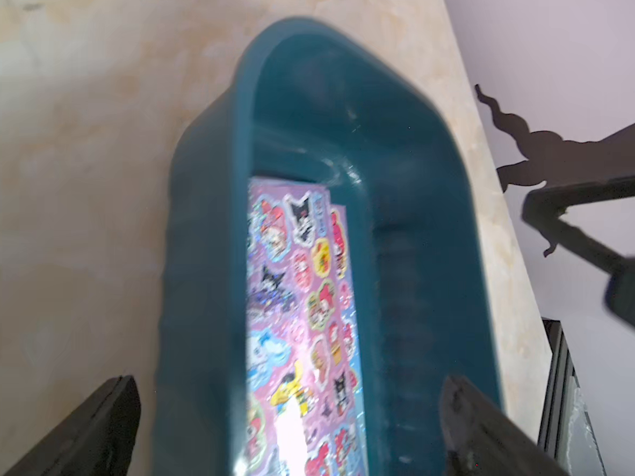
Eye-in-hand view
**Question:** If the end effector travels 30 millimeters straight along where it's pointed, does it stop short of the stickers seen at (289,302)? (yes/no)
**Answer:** yes

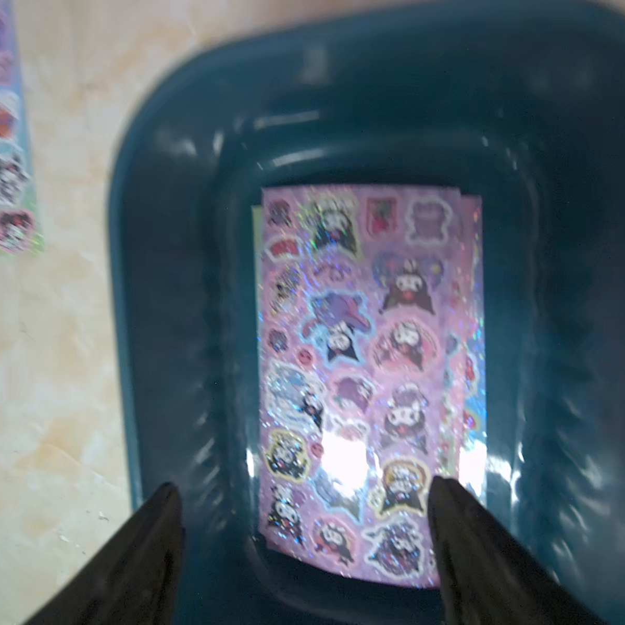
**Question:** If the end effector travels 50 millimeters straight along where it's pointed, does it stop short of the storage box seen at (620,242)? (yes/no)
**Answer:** no

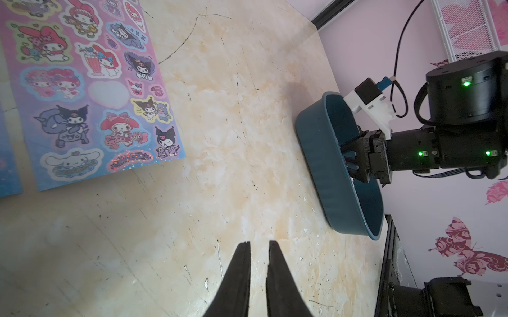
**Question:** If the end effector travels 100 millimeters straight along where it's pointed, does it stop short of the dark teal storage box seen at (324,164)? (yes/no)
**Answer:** yes

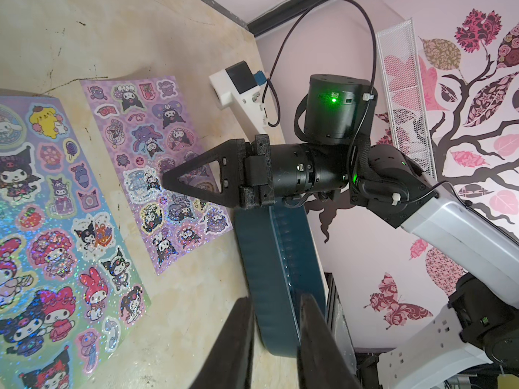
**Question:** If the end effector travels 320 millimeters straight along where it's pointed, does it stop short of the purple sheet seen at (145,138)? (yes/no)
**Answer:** no

